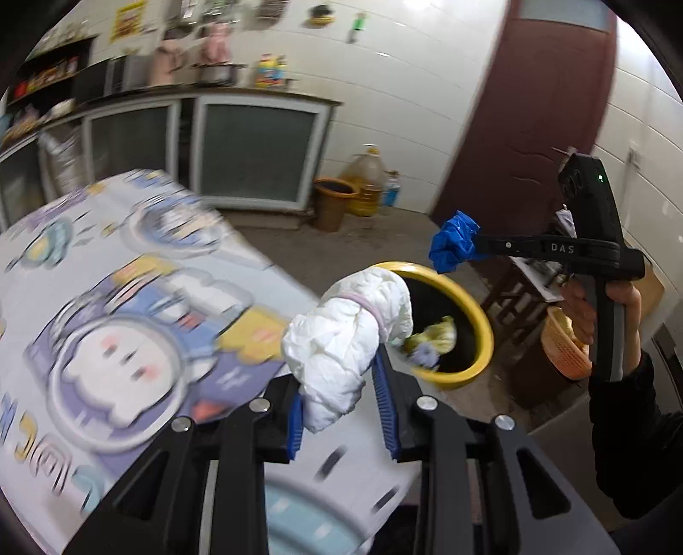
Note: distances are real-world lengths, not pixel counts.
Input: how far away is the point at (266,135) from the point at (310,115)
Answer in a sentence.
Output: The point at (310,115) and the point at (266,135) sit about 22.2 cm from each other.
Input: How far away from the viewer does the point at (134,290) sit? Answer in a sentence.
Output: The distance from the camera to the point at (134,290) is 24.4 cm.
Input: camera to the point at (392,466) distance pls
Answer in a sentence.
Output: The point at (392,466) lies at roughly 19.0 cm from the camera.
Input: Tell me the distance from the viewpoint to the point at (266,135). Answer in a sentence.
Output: The point at (266,135) sits 103.7 cm from the camera.
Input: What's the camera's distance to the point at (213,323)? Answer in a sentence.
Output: Along the camera's viewing axis, the point at (213,323) is 25.0 cm out.
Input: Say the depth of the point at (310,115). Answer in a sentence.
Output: Seen from the camera, the point at (310,115) lies at a depth of 100.9 cm.
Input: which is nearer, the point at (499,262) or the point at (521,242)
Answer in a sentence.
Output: Of the point at (499,262) and the point at (521,242), the one in front from the camera's view is the point at (521,242).
